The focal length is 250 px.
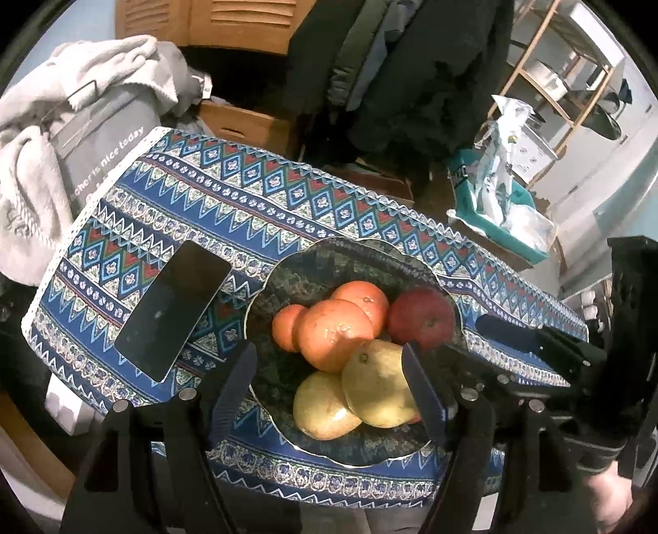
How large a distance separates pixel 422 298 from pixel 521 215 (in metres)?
0.559

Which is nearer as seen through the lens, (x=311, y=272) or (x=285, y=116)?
(x=311, y=272)

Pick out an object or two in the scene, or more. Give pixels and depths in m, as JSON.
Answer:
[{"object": "black phone", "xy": [172, 309], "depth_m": 0.235}, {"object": "red apple", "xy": [421, 318], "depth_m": 0.214}, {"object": "dark patterned bowl", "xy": [350, 255], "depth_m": 0.331}, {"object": "blue patterned cloth", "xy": [246, 197], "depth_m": 0.315}]

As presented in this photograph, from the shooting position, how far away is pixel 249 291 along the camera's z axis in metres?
0.283

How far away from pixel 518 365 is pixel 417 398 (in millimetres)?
413

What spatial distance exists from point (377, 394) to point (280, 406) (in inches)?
4.67

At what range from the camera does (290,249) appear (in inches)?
12.43

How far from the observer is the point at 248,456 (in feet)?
0.616

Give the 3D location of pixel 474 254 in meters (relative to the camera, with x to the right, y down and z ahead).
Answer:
(0.235, -0.036, 0.355)

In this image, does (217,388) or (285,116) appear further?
(285,116)

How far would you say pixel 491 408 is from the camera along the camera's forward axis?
61 millimetres

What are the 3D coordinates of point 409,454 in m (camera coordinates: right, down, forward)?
(0.078, 0.170, 0.188)

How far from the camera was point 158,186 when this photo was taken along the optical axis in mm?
273

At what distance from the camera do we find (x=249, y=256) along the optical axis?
0.978 feet

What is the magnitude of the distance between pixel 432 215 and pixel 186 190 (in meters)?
0.573

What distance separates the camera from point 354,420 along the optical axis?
0.623 feet

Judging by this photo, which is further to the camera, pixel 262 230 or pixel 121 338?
pixel 262 230

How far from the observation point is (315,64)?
0.389m
